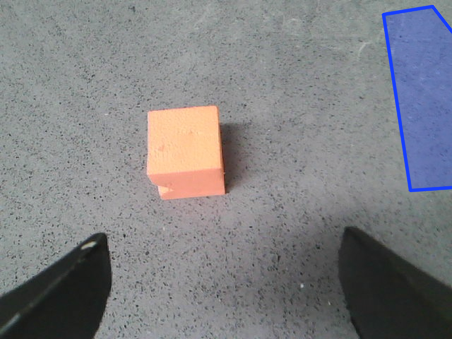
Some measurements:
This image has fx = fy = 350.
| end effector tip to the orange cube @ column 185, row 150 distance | 16.9 centimeters |
